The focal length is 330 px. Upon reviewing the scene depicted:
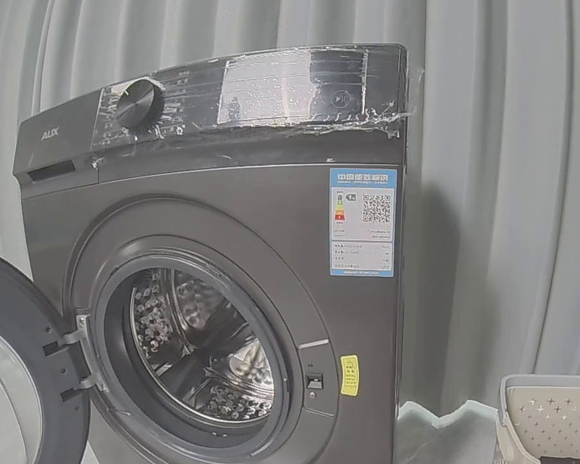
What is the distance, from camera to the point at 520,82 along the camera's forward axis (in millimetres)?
744

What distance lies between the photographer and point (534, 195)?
734 mm

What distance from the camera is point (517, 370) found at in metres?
0.768

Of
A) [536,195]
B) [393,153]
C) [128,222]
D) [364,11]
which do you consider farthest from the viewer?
[364,11]

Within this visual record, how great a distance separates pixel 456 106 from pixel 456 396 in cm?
85.6

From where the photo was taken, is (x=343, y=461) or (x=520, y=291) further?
(x=520, y=291)

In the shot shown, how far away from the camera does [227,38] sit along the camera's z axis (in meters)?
0.928

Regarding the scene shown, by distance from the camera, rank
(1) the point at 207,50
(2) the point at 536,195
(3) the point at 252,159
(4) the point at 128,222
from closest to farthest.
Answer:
(3) the point at 252,159
(4) the point at 128,222
(2) the point at 536,195
(1) the point at 207,50

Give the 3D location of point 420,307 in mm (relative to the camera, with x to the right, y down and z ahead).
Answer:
(368, 213, 887)

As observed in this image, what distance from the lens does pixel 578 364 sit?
686 millimetres

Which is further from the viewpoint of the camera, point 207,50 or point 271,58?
point 207,50

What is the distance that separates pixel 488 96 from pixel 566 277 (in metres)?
0.566

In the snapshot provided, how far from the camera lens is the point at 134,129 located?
40.6 centimetres

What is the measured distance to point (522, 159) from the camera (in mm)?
755

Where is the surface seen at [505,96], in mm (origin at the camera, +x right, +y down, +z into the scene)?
(555, -408, 781)

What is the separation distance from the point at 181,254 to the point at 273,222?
135mm

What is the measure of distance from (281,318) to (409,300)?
58.1 centimetres

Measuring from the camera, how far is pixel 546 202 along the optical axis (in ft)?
2.318

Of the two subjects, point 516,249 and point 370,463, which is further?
point 516,249

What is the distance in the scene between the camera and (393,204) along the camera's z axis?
32.7cm

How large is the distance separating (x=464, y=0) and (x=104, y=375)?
3.733 ft

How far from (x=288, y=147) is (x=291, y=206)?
2.38 inches

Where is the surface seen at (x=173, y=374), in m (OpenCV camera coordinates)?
(-0.272, 0.297, 0.710)
